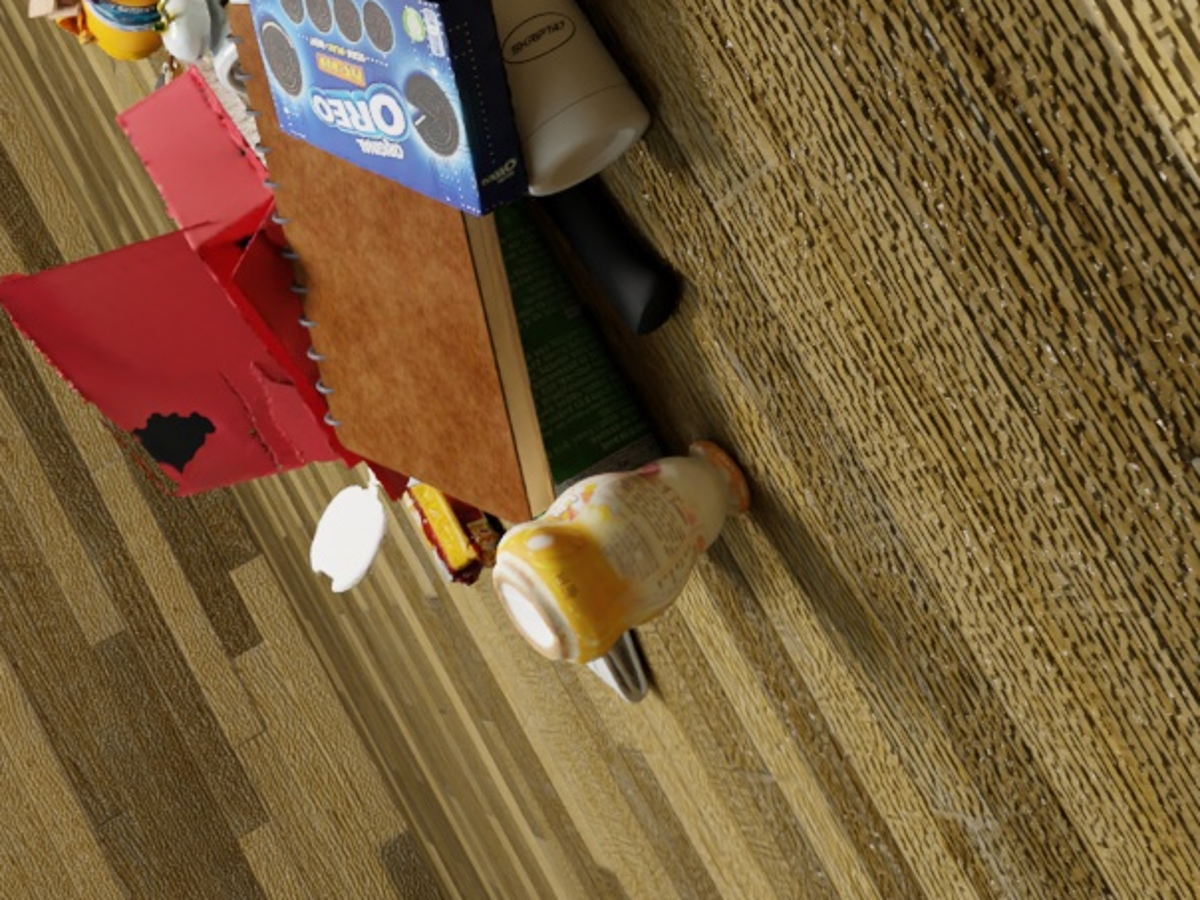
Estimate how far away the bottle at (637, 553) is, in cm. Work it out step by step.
Edges: (514, 625), (737, 464)
Actual size ≈ 11.3 cm
Size in the image = √((737 − 514)² + (625 − 464)²) = 275 px
Focal length ≈ 1820 px
Distance = focal length × actual size ÷ size in the image = 1820 × 11.3 ÷ 275 = 74.8 cm
